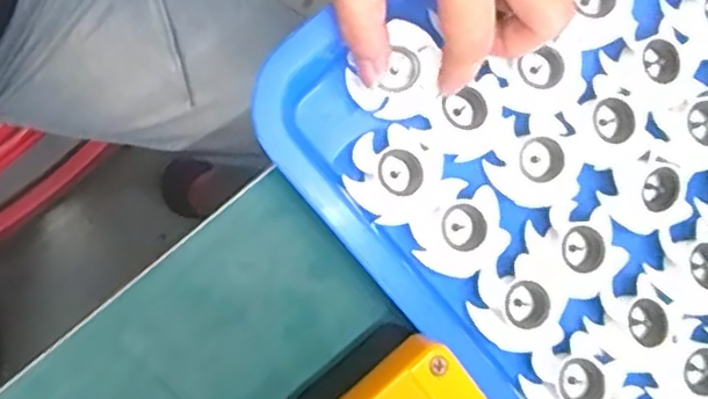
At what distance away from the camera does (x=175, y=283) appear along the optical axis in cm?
34.3

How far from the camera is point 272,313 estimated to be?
0.36 metres

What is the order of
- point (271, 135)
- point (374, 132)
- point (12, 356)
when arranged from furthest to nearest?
point (12, 356) > point (374, 132) > point (271, 135)

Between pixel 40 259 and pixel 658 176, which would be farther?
pixel 40 259

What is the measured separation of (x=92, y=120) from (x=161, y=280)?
0.833ft

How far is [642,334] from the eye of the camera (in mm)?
387

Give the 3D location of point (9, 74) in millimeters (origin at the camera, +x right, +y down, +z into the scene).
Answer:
(-237, -86, 484)

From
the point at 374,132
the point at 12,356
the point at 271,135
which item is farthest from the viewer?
the point at 12,356

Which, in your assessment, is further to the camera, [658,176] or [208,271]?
[658,176]

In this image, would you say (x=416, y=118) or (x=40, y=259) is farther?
(x=40, y=259)

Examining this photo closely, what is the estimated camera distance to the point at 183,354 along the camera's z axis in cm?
34.3

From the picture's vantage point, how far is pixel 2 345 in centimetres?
98.0

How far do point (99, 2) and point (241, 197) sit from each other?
0.22 meters

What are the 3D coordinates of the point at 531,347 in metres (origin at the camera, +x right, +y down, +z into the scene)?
(0.080, 0.068, 0.376)

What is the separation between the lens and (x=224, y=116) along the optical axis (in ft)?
1.84

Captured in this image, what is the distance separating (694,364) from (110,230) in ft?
2.96

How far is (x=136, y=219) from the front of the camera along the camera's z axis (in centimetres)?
113.8

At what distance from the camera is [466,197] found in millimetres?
366

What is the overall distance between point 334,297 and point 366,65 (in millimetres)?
112

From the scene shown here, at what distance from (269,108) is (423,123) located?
79 mm

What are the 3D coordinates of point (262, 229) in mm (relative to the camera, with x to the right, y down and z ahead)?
(-44, 14, 356)

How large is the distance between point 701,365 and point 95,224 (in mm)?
913

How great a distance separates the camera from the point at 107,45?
499 millimetres
